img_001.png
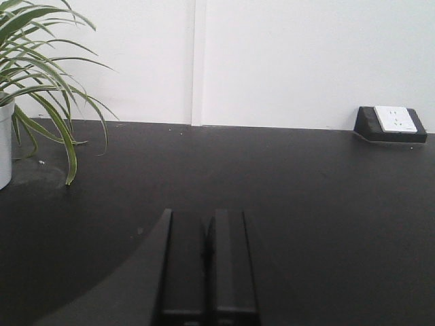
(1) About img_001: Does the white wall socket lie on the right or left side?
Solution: Right
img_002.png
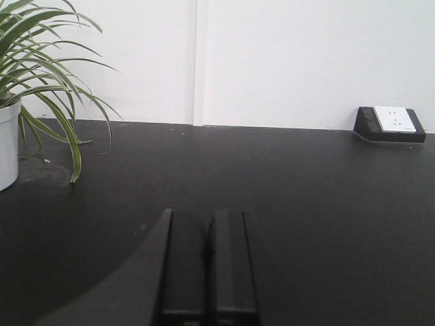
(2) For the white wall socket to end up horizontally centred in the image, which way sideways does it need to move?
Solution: Left
